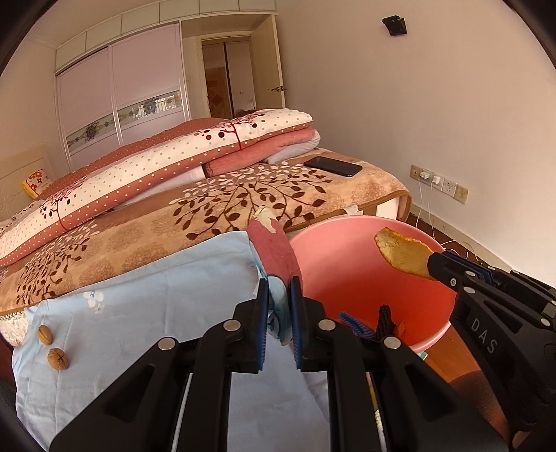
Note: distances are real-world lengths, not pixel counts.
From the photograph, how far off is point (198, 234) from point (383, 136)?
55.54 inches

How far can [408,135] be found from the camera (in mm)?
1071

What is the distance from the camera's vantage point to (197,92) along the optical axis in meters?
2.328

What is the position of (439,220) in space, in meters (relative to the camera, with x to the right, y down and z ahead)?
(0.959, -0.050, 1.015)

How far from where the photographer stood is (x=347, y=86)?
4.457 ft

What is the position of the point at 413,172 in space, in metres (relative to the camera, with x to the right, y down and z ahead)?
(0.848, -0.360, 1.126)

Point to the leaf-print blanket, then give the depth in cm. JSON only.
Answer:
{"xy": [226, 208], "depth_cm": 41.9}

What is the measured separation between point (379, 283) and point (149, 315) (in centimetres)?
34.7

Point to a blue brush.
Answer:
(354,325)

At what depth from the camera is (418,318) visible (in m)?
0.244

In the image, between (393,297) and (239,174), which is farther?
(239,174)

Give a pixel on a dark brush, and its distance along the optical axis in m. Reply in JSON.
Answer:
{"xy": [384, 318], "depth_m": 0.275}

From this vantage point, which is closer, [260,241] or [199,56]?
[260,241]

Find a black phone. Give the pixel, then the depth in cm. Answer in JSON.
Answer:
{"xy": [333, 166], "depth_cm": 53.1}

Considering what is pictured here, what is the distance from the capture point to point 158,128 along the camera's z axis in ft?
6.498

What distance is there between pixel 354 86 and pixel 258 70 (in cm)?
194.2

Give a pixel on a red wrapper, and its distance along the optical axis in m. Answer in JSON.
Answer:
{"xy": [275, 250], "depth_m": 0.128}

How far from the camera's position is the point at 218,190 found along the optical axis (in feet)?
1.559

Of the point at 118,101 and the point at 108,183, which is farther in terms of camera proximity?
the point at 118,101

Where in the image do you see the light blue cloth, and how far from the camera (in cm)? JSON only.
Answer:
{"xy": [156, 306], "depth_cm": 24.1}

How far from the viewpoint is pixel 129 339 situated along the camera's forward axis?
193 mm

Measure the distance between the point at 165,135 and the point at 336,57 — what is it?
1.482 m

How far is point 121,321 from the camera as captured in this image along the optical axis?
0.703 feet
